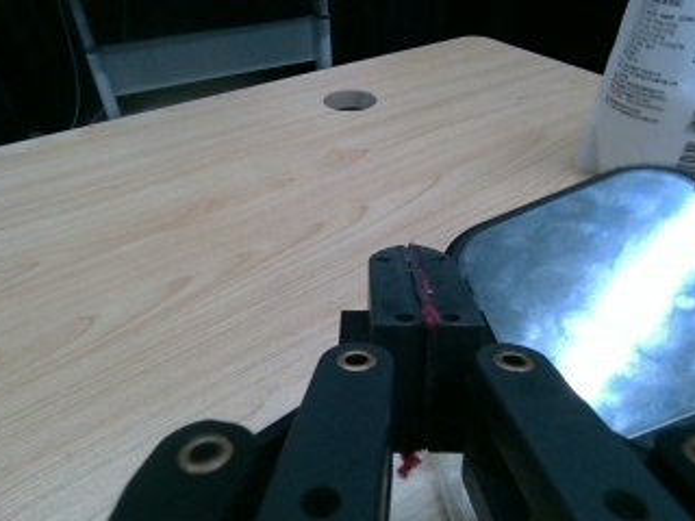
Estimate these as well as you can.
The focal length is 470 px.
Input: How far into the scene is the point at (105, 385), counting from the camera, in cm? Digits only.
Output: 20.8
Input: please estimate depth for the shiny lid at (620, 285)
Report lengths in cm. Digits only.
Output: 9.9
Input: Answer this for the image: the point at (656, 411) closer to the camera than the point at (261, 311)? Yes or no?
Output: Yes.
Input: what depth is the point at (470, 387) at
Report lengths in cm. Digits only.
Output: 7.5
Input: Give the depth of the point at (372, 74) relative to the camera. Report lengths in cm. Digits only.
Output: 48.8
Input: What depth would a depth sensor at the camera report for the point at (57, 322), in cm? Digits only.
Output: 23.6
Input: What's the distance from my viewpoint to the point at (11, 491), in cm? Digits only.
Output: 17.4
